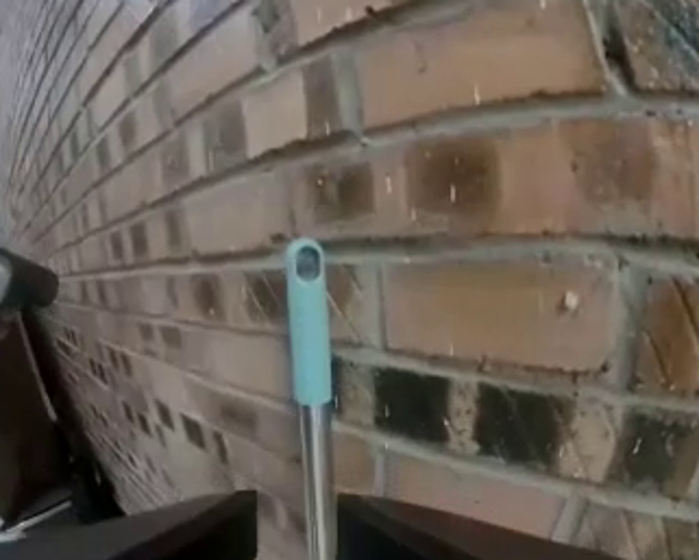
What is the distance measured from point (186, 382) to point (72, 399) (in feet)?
3.434

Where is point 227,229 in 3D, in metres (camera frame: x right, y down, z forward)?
(-0.092, -0.040, 0.243)

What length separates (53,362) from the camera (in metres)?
0.993

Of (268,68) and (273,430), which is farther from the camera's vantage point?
(273,430)

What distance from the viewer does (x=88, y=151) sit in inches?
14.62

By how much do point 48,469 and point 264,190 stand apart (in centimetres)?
147.6

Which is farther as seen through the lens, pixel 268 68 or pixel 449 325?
pixel 268 68

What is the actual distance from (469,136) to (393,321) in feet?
0.330

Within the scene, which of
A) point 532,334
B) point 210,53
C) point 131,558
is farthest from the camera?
point 210,53

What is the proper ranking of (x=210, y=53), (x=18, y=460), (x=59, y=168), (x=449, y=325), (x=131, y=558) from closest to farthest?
1. (x=131, y=558)
2. (x=449, y=325)
3. (x=210, y=53)
4. (x=59, y=168)
5. (x=18, y=460)

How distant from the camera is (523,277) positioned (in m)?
0.145

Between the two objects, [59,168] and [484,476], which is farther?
[59,168]

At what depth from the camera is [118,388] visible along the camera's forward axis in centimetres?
50.4

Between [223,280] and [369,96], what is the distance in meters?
0.174

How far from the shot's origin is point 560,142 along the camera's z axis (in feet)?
0.418

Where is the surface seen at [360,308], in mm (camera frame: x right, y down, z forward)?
(7, 16, 194)

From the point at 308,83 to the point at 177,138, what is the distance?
0.142 meters

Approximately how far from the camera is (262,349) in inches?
9.79

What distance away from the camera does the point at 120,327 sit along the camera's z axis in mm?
419

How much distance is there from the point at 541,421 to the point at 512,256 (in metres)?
0.084

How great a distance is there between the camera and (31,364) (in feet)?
3.006

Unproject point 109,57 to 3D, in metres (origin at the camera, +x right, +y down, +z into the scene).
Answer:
(-0.265, -0.276, 0.297)

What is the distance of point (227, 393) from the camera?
11.46 inches
